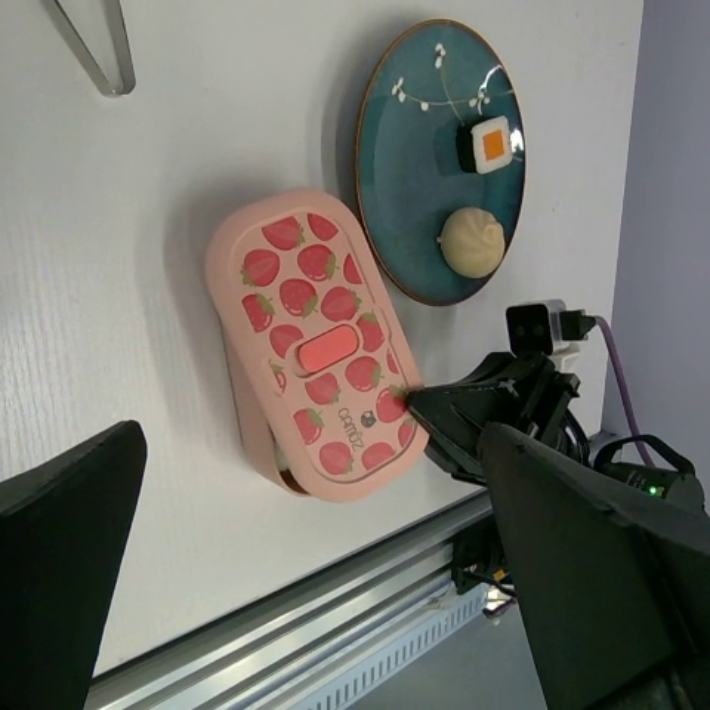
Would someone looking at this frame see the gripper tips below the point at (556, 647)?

No

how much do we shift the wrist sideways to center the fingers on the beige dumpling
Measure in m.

Right 0.122 m

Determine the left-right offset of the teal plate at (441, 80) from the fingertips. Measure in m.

Right 0.093 m

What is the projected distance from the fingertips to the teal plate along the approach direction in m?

Around 0.381 m

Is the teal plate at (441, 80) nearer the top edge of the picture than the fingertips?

Yes

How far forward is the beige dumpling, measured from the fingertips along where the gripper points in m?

Around 0.297 m

